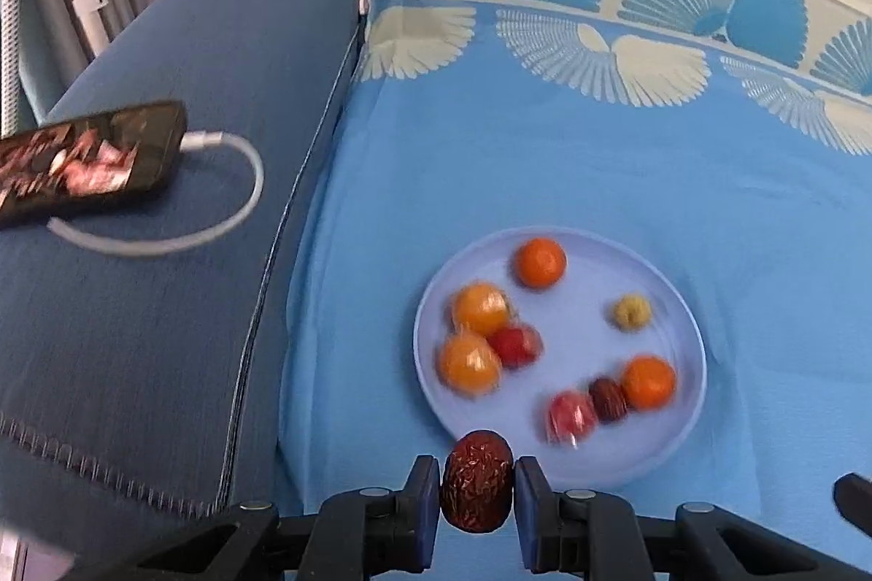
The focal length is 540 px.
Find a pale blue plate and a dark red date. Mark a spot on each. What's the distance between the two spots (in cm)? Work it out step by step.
Pale blue plate: at (677, 317), depth: about 37.7 cm
Dark red date: at (476, 490), depth: about 13.2 cm
Difference across the image: about 15.4 cm
Depth difference = 37.7 - 13.2 = 24.5 cm
Distance = sqrt(difference across the image^2 + depth difference^2) = sqrt(15.4^2 + 24.5^2) = 28.9 cm
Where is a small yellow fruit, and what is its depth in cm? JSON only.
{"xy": [631, 312], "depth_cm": 37.8}
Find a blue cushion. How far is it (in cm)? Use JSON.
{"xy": [152, 301], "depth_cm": 22.9}
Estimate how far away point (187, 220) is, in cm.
24.9
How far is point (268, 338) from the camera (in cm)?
33.1
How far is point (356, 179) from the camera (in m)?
0.443
